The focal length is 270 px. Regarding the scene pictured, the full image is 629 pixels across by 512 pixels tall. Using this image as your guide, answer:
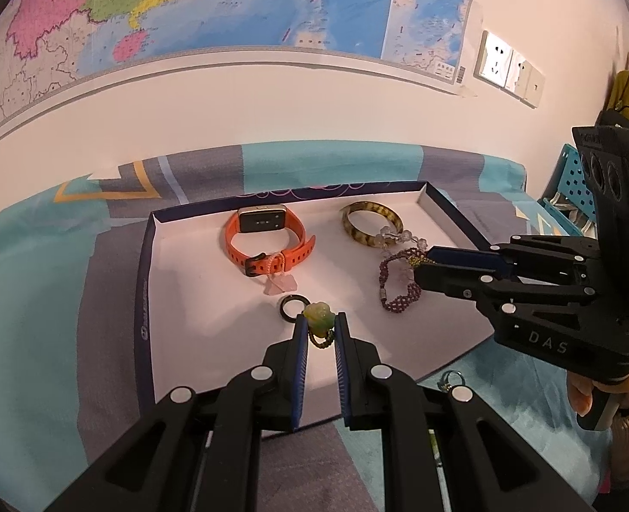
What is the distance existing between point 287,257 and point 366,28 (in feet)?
0.881

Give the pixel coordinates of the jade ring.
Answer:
(317, 314)

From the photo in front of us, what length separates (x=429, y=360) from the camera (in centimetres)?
16.5

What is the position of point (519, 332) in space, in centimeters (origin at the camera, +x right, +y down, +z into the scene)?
(8.7, 3.3, 8.4)

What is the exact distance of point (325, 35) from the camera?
0.685ft

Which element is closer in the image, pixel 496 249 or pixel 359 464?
pixel 359 464

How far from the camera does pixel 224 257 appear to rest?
0.207m

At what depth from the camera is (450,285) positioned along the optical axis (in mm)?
136

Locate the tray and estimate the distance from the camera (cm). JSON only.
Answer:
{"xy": [144, 287], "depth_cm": 15.2}

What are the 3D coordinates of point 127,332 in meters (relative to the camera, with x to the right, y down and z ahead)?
(-0.133, 0.054, 0.148)

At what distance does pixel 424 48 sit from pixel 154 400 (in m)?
0.434

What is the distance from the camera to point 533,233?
0.311 m

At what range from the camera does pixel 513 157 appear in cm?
44.8

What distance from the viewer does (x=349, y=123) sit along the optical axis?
11.75 inches

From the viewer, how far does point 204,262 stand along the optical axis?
20.1cm

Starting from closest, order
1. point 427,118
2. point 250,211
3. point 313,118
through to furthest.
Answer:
point 250,211 < point 313,118 < point 427,118

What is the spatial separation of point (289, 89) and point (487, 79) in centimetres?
33.2

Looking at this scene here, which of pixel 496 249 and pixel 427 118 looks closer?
pixel 496 249

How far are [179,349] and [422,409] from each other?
0.148 metres
